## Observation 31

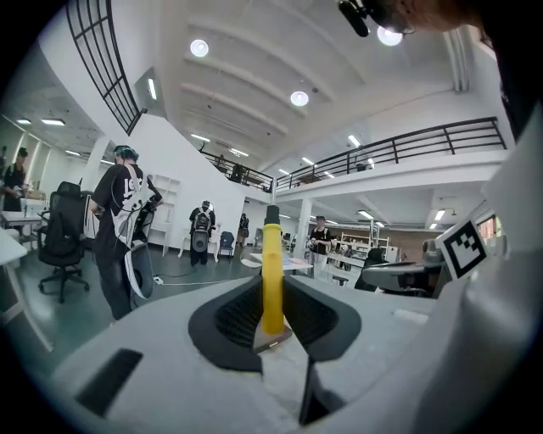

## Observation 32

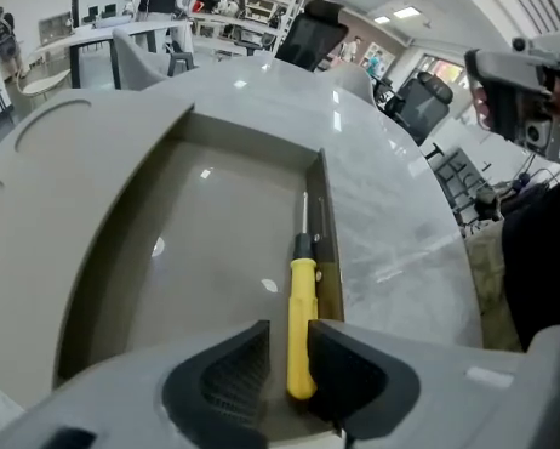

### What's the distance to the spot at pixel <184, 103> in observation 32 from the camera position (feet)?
0.5 feet.

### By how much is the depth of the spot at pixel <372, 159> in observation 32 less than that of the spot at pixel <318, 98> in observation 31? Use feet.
12.1 feet.

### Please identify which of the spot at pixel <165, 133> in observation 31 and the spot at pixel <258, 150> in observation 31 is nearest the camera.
The spot at pixel <165, 133> in observation 31.

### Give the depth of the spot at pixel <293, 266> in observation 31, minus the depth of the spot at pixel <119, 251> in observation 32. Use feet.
4.9 feet.

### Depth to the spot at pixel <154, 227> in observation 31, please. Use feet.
8.1 feet.

